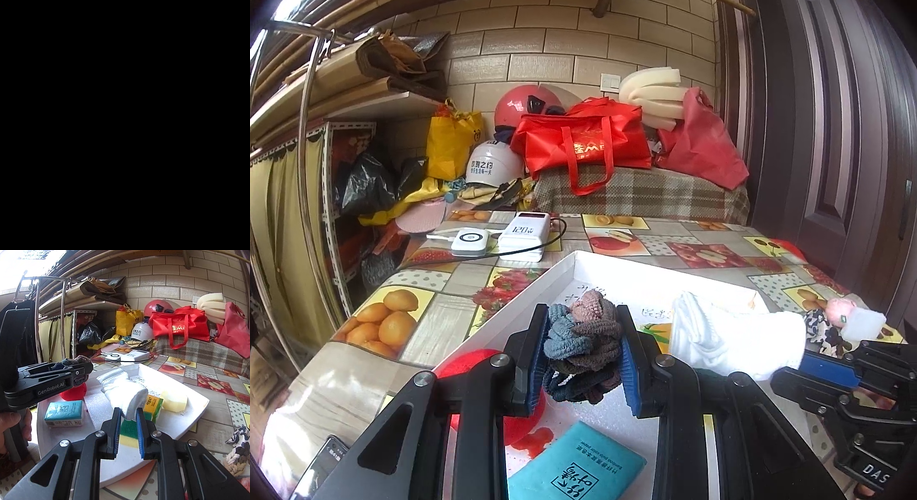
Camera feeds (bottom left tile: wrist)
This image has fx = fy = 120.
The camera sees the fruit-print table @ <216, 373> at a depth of 44.1 centimetres.
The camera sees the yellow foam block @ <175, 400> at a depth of 22.5 centimetres.
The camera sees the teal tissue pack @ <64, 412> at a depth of 17.8 centimetres.
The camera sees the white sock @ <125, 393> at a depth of 13.0 centimetres.
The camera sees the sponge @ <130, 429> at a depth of 15.5 centimetres.
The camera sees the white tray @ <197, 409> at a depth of 21.9 centimetres.
